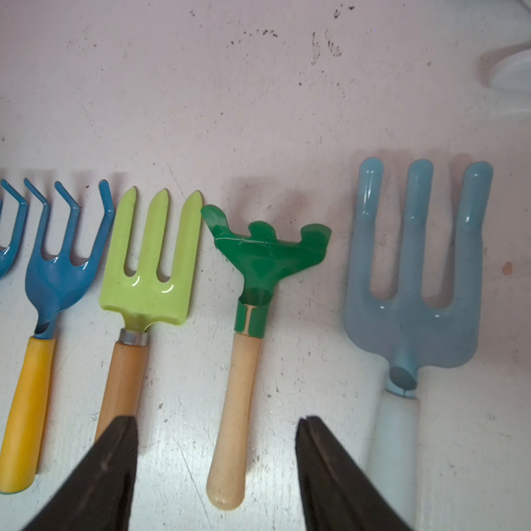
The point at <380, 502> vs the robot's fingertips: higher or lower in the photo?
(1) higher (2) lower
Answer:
(2) lower
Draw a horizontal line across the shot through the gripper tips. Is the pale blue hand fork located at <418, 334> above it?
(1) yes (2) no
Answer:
(1) yes
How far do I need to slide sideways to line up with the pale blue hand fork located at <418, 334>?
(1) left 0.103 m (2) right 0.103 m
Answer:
(2) right 0.103 m
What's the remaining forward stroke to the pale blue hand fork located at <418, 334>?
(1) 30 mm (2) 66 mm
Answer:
(2) 66 mm
